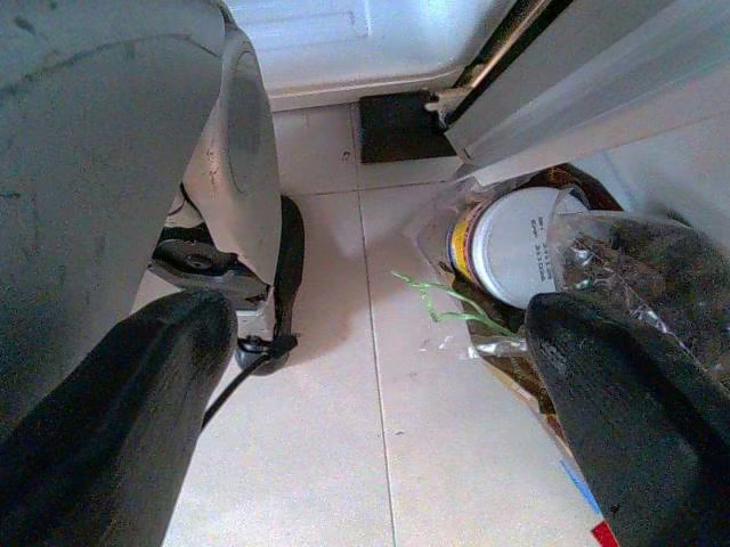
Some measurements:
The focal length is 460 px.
the tiled floor at 341,457 minus the spot at pixel 91,43 depth (inches) = 18.8
the spot at pixel 562,511 or the spot at pixel 102,234 farther away = spot at pixel 562,511
the spot at pixel 261,372 camera range (inches) = 22.3
the spot at pixel 148,364 z distance from camera (inches) = 2.6
direct distance the tiled floor at 341,457–the spot at pixel 102,234 (inches) = 21.2
the spot at pixel 277,519 z distance from camera (inches) = 22.9
